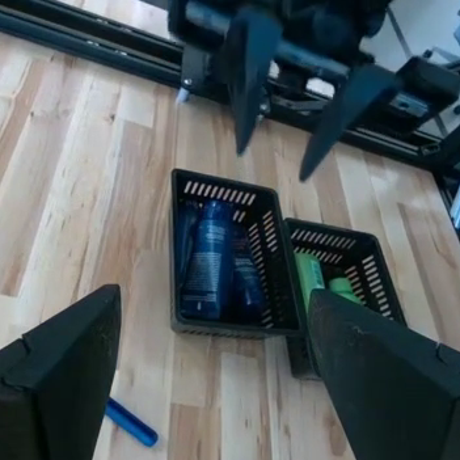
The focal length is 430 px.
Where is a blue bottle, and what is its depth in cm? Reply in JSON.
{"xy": [206, 288], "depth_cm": 36.1}
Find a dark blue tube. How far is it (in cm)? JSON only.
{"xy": [118, 413], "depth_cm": 31.3}
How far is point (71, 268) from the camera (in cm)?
37.4
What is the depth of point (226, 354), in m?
0.377
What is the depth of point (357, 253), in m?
0.453
